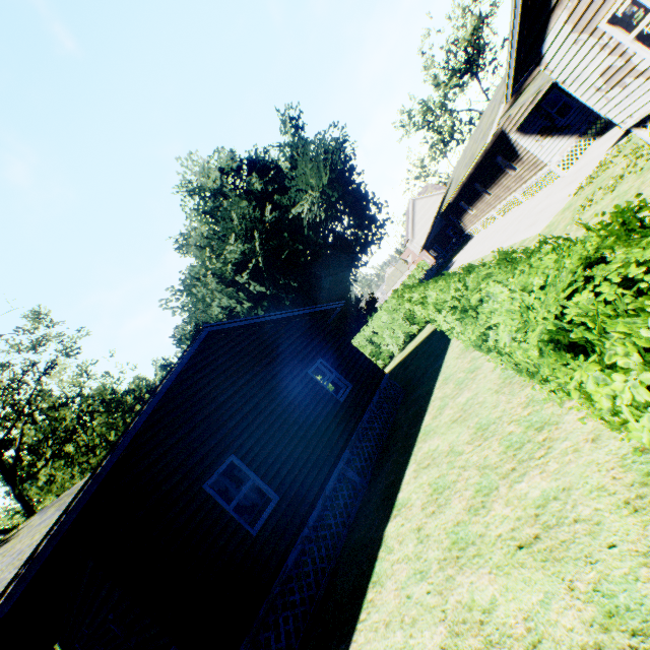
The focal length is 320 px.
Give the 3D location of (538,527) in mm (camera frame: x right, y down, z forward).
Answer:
(2582, 2447, 3926)

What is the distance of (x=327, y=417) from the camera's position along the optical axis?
10461 millimetres

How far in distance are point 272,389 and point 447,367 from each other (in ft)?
19.7

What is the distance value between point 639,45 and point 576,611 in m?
11.9

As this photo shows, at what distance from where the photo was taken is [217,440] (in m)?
8.19

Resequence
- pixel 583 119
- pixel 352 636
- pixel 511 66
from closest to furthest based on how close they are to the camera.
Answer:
pixel 352 636 < pixel 511 66 < pixel 583 119

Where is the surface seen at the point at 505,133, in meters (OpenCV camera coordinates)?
(10.02, -10.64, 18.06)

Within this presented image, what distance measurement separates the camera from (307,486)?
8.56m

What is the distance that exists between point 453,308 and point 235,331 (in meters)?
7.49

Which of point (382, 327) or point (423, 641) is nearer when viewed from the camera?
point (423, 641)

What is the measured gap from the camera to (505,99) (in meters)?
11.4

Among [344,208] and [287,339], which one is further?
[344,208]

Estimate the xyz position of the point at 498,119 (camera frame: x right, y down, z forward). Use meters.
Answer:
(9.37, -11.12, 17.58)

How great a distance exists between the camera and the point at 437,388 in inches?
415

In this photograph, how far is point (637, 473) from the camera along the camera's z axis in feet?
11.2

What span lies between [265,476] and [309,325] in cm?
634

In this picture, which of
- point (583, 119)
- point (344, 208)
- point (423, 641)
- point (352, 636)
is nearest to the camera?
point (423, 641)

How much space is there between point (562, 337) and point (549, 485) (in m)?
2.65

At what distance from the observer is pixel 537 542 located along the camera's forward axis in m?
3.79

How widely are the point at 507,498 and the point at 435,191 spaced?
63838 mm

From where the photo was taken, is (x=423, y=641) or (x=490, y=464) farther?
(x=490, y=464)

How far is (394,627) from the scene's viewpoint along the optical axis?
15.5ft

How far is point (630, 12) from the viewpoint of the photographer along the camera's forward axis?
50.3m
